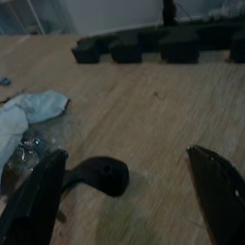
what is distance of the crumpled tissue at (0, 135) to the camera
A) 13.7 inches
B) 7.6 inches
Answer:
B
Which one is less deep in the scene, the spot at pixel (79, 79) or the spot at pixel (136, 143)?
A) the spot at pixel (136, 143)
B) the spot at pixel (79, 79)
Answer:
A
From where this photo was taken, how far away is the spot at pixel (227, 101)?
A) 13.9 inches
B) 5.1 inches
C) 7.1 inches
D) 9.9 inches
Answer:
C
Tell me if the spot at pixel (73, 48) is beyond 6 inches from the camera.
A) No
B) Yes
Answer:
B
